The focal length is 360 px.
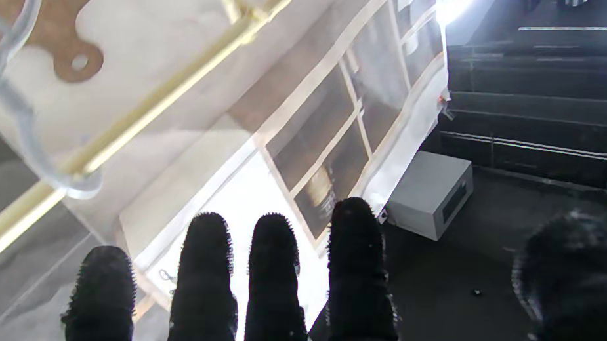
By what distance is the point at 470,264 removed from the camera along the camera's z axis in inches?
101.46

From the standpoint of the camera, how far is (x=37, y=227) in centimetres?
41.6

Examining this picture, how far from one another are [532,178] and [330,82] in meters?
2.55

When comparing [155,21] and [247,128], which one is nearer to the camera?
[155,21]

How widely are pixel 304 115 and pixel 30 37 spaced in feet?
1.55

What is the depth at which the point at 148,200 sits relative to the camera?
0.52 metres

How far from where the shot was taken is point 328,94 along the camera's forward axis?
2.671 ft

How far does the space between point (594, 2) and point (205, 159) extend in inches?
182.91

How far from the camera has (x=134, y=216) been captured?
507 mm

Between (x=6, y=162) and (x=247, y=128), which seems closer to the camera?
(x=6, y=162)

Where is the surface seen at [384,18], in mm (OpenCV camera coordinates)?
(214, -402, 1006)

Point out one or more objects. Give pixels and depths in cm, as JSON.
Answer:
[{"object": "rail", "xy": [132, 128], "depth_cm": 24.6}, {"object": "hook", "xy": [27, 128], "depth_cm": 40.4}]

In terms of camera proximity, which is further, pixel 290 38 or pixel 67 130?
pixel 290 38

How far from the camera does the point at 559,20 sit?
3.78 meters

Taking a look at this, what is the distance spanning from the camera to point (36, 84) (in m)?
0.41

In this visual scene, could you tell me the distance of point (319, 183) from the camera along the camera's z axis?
81.3 centimetres

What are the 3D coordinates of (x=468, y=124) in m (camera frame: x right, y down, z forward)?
(1.196, -0.329, 2.726)

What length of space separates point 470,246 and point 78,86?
2695mm
